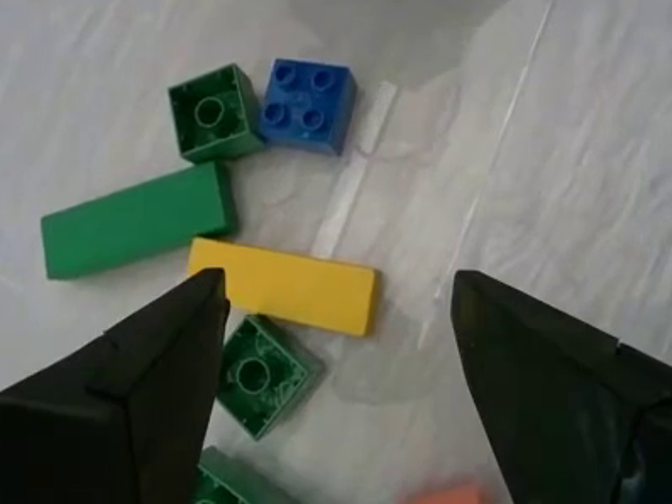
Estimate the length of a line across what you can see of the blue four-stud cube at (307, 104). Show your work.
Physical size ≈ 3.4 cm
Edge pixels: (301, 147), (314, 63)
Size in pixels = √((314 − 301)² + (147 − 63)²) = 85 px
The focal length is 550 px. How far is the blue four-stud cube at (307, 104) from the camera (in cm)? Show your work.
Depth = focal length × physical size ÷ size in pixels = 550 × 3.4 ÷ 85 = 22.0 cm
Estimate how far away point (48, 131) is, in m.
0.28
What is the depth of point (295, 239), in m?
0.23
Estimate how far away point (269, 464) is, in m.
0.22
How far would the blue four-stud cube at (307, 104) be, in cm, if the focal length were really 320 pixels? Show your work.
Depth = focal length × physical size ÷ size in pixels = 320 × 3.4 ÷ 85 = 12.8 cm
